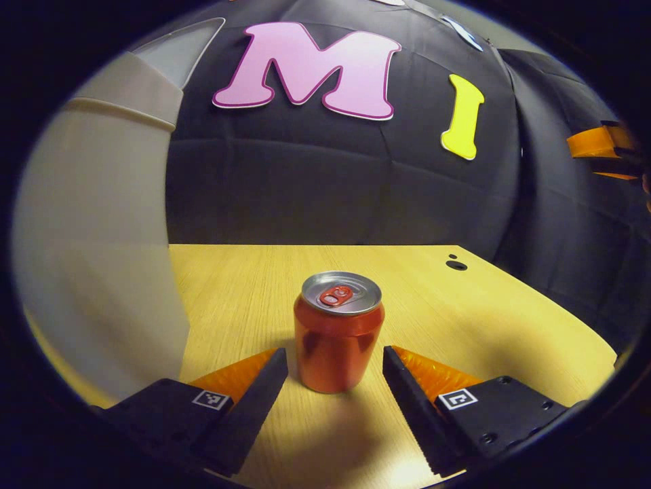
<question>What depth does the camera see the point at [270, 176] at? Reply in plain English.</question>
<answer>Relative to the camera, the point at [270, 176] sits at a depth of 40.6 cm.</answer>
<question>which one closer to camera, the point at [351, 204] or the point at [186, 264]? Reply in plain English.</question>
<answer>When the point at [351, 204] and the point at [186, 264] are compared by distance to the camera, the closer is the point at [186, 264].</answer>
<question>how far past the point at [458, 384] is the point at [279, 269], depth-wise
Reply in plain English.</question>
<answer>Compared with the point at [458, 384], the point at [279, 269] is farther from the lens by 33.3 cm.</answer>
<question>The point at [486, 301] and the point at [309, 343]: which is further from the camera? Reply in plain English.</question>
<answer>Between the point at [309, 343] and the point at [486, 301], the one that lies farther from the camera is the point at [486, 301].</answer>
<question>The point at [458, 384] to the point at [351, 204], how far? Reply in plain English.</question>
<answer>The actual distance between the point at [458, 384] and the point at [351, 204] is close to 44.6 cm.</answer>
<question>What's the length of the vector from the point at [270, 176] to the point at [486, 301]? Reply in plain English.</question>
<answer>The real-world distance between the point at [270, 176] and the point at [486, 301] is approximately 52.2 cm.</answer>
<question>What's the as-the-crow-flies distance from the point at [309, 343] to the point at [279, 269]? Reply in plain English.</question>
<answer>The point at [279, 269] lies at a distance from the point at [309, 343] of about 27.3 cm.</answer>
